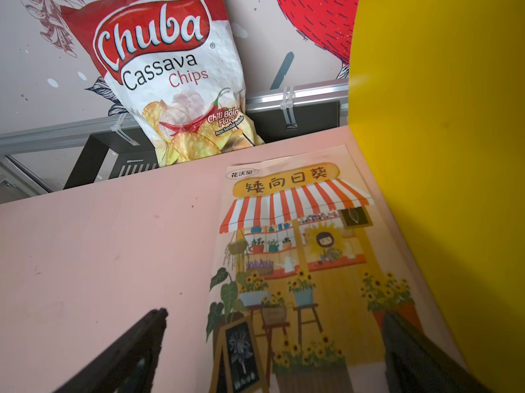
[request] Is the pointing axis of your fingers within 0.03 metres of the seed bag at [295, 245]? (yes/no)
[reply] yes
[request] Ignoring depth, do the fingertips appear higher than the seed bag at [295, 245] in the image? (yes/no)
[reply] no
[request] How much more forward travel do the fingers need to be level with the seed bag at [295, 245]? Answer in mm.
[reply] 49
